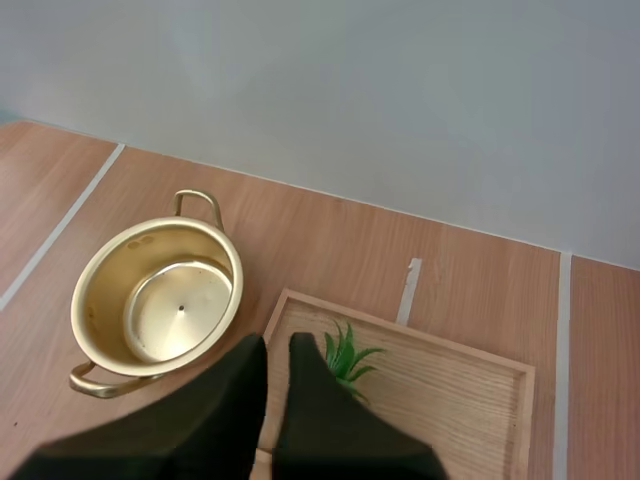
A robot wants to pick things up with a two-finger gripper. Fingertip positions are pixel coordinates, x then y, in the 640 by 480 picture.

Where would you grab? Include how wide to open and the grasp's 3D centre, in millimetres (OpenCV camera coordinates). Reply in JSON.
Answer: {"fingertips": [[174, 296], [236, 238]], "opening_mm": 89, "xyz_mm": [-125, 24, 417]}

